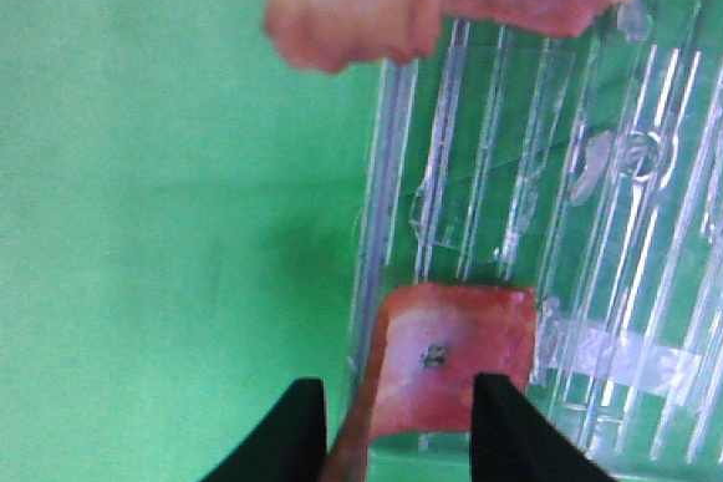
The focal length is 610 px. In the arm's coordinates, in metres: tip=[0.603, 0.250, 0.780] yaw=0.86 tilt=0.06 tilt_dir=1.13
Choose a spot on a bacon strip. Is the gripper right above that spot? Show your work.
Bacon strip: at (454, 363)
Where the gripper would land: (385, 327)
Gap right in the image ≈ 0.019 m
Gap up in the image ≈ -0.011 m
Image right, in the arm's axes = (cos(yaw), sin(yaw)) = (cos(0.86), sin(0.86)) = (0.652, 0.758)
Image up, in the arm's axes = (-sin(yaw), cos(yaw)) = (-0.758, 0.652)
Move = gap right × image right + gap up × image up = 0.019 × (0.652, 0.758) + (-0.011) × (-0.758, 0.652) = (0.021, 0.007) m
New position = tip + move = (0.603, 0.250) + (0.021, 0.007) = (0.624, 0.257) m
Distance to move = √(0.021² + 0.007²) = 0.022 m
Lined up (within 0.02 m)? 0.022 ≥ 0.02, so no
